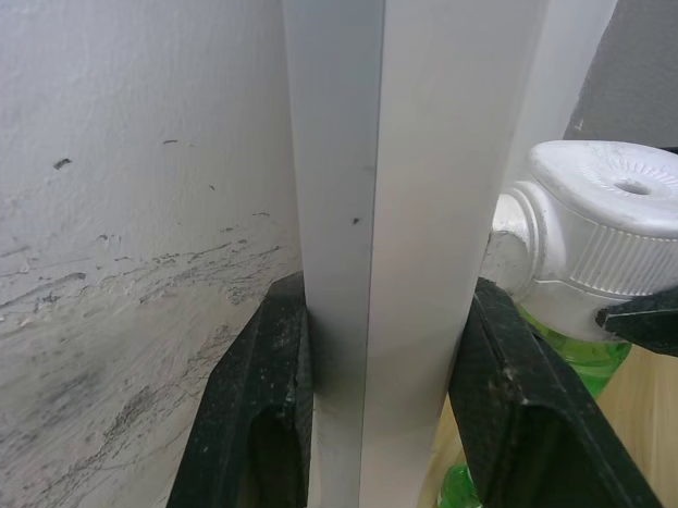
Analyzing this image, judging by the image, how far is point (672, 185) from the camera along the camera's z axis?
112 mm

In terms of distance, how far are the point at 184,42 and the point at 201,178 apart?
28 millimetres

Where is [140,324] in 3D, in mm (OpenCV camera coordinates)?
(-46, 16, 99)

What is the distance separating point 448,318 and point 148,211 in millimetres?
62

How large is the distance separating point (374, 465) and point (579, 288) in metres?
0.068

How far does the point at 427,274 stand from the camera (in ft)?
0.211

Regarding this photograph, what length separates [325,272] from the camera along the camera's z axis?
0.068 meters

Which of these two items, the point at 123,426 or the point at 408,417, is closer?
the point at 408,417

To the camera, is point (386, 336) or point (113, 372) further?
point (113, 372)

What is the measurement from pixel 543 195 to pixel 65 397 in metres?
0.127

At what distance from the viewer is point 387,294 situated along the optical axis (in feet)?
0.215

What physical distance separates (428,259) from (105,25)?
0.063m

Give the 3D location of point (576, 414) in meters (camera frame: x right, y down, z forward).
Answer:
(0.032, 0.022, 0.059)

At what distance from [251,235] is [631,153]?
4.44 inches

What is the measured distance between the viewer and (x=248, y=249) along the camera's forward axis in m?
0.118

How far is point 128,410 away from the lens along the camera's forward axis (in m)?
0.111

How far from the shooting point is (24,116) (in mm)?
65

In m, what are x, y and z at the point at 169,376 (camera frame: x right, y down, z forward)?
(-0.045, 0.032, 0.114)

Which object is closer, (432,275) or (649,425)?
(432,275)

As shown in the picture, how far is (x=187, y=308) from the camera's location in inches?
4.26

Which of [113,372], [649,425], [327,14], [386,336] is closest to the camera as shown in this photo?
[327,14]

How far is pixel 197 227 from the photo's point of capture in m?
0.100

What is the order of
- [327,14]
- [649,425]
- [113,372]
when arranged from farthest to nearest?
[649,425], [113,372], [327,14]
